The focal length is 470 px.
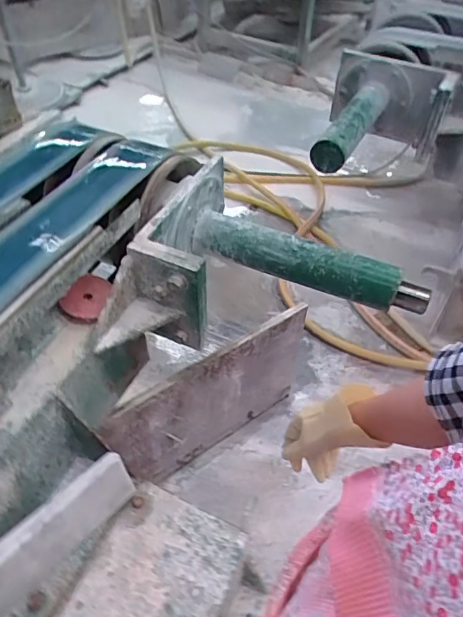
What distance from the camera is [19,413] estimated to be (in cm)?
70.7

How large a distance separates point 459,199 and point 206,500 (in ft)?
6.12

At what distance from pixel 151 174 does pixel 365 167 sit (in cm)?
178.9

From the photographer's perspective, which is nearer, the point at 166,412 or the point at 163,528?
the point at 163,528

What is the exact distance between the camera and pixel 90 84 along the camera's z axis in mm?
2587

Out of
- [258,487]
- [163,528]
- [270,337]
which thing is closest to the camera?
[163,528]

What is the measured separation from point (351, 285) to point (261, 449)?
0.65 metres

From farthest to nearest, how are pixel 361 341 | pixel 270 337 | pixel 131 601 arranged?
1. pixel 361 341
2. pixel 270 337
3. pixel 131 601

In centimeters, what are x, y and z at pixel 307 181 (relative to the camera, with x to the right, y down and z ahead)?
(34.1, -56.8, 212.8)

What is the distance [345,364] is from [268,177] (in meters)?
1.01

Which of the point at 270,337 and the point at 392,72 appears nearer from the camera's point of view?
the point at 270,337

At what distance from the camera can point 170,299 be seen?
32.43 inches

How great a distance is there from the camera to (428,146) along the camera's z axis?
1.39m

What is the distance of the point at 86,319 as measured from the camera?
801mm

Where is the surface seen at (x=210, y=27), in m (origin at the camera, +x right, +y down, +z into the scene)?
(-0.110, -1.435, 2.421)

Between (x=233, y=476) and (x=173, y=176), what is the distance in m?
0.79

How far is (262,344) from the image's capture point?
1.13 metres

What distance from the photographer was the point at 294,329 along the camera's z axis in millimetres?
1192

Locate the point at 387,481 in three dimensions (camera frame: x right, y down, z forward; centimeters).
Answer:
(8.4, 9.3, 25.5)

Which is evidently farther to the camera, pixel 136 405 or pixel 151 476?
pixel 151 476

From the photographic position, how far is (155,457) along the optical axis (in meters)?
1.14

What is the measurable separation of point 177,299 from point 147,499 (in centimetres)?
35.9

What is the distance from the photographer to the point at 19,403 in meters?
0.72
